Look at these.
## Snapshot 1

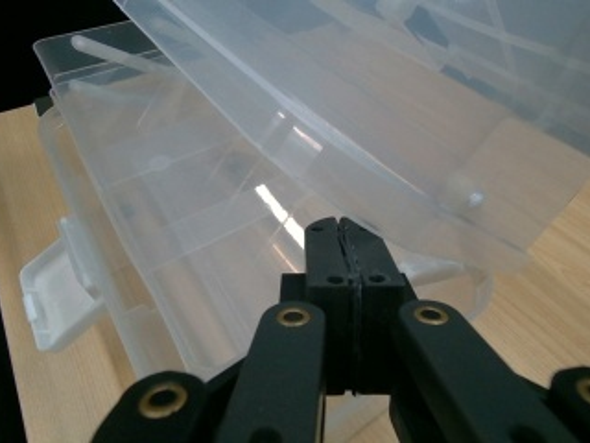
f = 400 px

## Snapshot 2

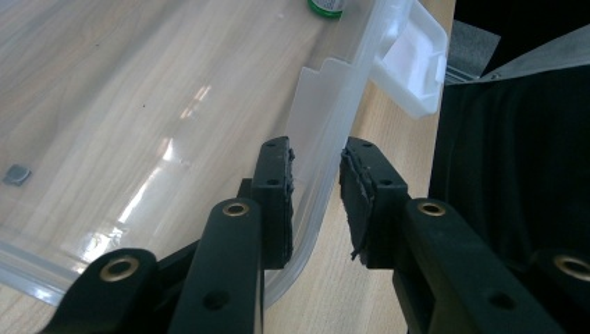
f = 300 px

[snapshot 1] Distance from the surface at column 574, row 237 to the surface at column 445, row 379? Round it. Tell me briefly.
About 40 cm.
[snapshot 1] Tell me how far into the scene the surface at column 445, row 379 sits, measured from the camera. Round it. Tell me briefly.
Estimated at 6 cm.
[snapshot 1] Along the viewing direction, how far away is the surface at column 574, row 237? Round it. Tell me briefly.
Roughly 37 cm from the viewpoint.
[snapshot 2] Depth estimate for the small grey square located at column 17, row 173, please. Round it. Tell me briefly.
About 17 cm.
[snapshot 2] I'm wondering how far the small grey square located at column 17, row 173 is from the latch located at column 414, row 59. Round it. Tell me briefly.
Looks like 23 cm.
